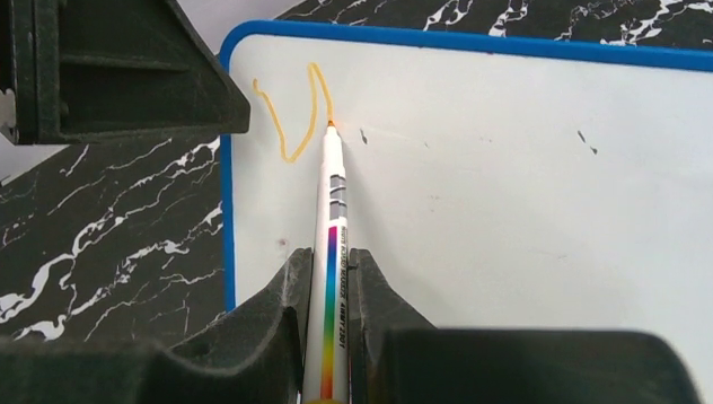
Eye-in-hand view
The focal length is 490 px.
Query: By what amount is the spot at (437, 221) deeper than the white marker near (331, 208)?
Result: 4.1cm
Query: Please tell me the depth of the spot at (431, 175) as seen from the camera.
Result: 19.1cm
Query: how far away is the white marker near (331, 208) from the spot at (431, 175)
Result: 5.5cm
